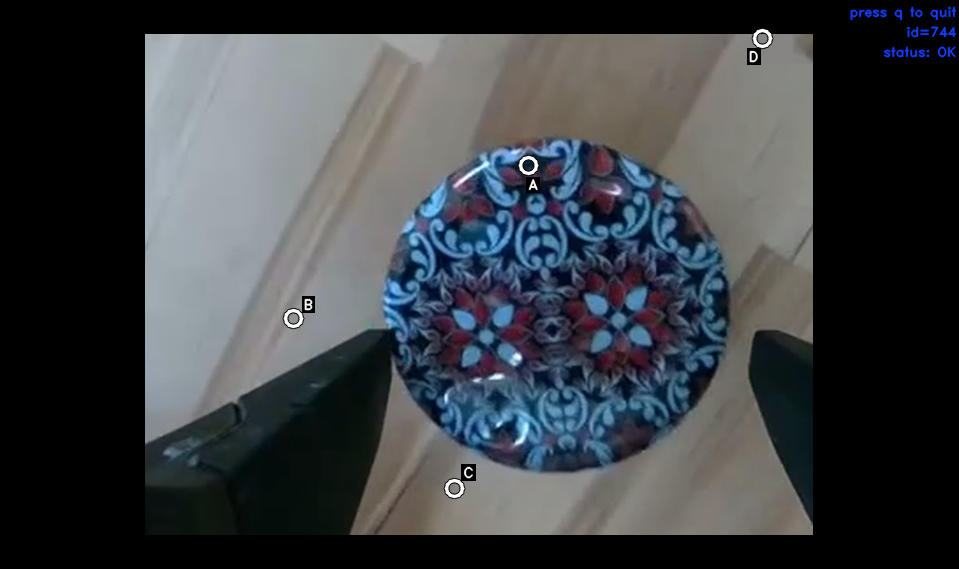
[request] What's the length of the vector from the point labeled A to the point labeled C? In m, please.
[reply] 0.095 meters
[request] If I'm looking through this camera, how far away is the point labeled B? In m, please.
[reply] 0.150 meters
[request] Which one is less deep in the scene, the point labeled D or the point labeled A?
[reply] The point labeled A
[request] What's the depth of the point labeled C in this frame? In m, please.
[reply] 0.156 meters
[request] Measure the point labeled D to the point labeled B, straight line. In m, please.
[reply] 0.135 meters
